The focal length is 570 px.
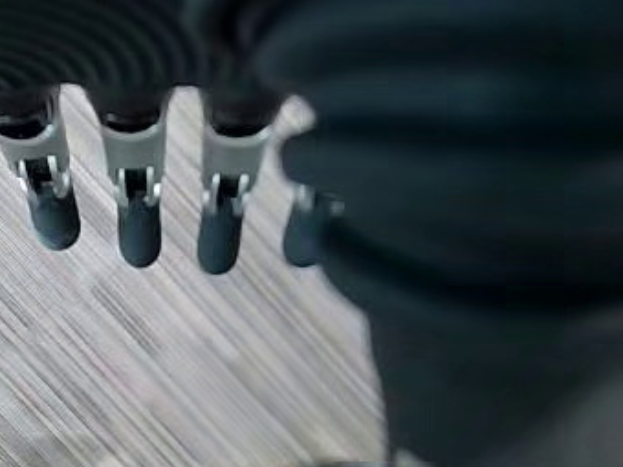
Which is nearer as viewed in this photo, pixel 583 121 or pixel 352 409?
pixel 583 121

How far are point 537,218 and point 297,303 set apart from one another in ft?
2.175

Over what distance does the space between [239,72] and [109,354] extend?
56.5 centimetres

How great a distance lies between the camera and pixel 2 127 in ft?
0.436

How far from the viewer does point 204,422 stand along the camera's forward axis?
2.019 feet

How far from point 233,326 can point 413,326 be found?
61.5 cm

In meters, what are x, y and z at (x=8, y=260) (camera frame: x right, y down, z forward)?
(-0.326, 0.026, 0.587)

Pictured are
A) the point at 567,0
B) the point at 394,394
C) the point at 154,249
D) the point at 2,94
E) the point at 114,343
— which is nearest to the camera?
the point at 567,0

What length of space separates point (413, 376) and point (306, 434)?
63.0 centimetres

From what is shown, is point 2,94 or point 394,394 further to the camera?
point 2,94

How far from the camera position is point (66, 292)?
60.2cm

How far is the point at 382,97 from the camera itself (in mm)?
67

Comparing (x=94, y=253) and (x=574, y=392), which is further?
(x=94, y=253)

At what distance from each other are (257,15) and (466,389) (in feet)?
0.162

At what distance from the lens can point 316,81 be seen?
2.80 inches

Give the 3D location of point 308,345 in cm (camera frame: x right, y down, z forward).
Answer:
(-0.2, 13.7, 70.2)

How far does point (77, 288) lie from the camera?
608 mm

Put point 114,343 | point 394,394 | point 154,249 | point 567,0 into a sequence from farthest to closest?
point 114,343
point 154,249
point 394,394
point 567,0

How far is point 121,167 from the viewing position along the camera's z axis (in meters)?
0.168

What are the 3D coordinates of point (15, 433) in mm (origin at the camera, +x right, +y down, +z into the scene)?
(-304, 202, 532)

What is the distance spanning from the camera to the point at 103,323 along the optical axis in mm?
606

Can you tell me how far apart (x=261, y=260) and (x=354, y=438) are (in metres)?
0.248

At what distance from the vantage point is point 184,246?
67.7 centimetres
